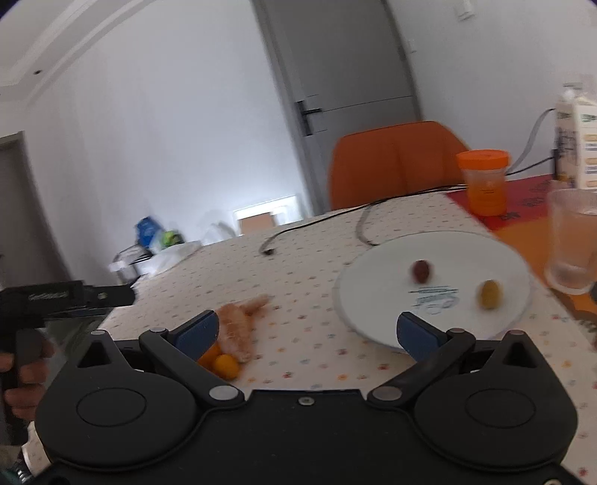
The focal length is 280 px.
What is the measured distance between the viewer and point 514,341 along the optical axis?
2.66 inches

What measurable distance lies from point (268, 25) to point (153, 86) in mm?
903

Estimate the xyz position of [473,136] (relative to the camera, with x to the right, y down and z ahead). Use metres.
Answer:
(0.783, -0.516, 1.059)

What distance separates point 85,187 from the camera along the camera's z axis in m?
1.807

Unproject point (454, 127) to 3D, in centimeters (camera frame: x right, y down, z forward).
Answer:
(77.4, -62.2, 121.1)

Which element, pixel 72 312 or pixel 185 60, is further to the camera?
pixel 185 60

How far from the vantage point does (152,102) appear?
1.572 m

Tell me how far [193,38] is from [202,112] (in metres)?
0.578

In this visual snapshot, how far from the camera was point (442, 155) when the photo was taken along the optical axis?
74.2 cm

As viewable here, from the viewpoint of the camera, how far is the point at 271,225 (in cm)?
187.2

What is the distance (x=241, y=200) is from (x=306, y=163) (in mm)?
518

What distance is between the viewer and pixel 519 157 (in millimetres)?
763

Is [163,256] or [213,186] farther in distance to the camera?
[213,186]

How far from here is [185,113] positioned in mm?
1621

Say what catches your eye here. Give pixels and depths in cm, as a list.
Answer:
- yellow-green grape (489,294): 22.7 cm
- red grape (421,270): 29.5 cm
- white plate (377,276): 31.8 cm

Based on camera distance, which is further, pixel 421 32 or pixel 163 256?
pixel 421 32

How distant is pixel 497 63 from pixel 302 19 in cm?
127.7

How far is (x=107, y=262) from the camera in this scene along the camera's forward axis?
2104 millimetres
